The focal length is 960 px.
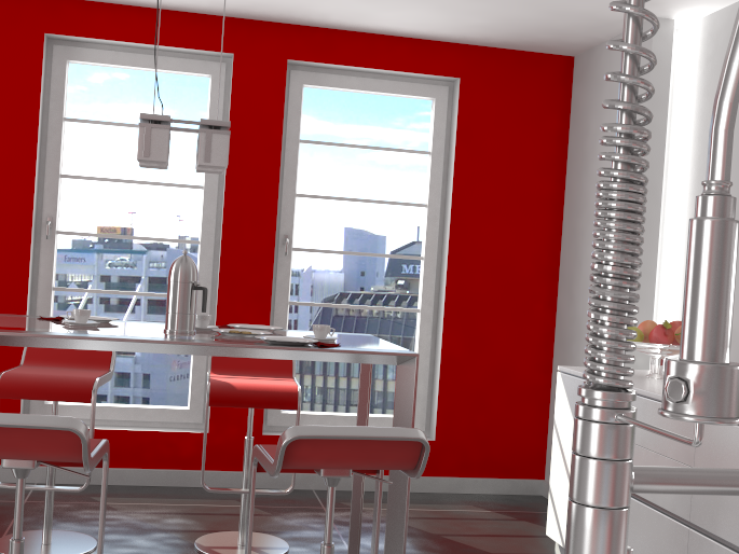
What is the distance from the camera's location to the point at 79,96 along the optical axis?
522 cm

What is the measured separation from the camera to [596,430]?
0.64 meters

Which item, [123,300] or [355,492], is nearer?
[355,492]

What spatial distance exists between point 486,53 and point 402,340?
1735 millimetres

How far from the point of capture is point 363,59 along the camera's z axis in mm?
5409

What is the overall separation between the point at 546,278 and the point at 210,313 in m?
1.97

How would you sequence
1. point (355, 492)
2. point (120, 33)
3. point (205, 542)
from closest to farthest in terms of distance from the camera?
point (355, 492)
point (205, 542)
point (120, 33)

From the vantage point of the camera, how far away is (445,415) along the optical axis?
555 cm

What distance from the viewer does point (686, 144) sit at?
187 inches

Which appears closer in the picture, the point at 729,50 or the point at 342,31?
the point at 729,50

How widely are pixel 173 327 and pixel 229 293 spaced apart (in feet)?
6.60

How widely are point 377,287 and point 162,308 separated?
1234 millimetres

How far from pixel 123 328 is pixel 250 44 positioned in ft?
8.06

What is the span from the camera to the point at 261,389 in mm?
4055

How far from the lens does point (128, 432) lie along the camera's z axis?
5192mm

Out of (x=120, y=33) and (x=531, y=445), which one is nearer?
(x=120, y=33)

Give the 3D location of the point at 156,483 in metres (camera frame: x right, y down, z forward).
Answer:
(-1.16, 1.13, 5.21)

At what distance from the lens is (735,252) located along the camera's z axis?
0.53 meters

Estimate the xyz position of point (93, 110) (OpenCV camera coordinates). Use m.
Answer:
(-1.52, -0.92, 5.24)

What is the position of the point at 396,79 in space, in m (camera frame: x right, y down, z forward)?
(0.16, -1.15, 5.58)

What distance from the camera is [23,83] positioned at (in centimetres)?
504

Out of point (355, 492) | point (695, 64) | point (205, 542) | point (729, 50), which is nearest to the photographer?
point (729, 50)

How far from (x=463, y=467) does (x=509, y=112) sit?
2.09m
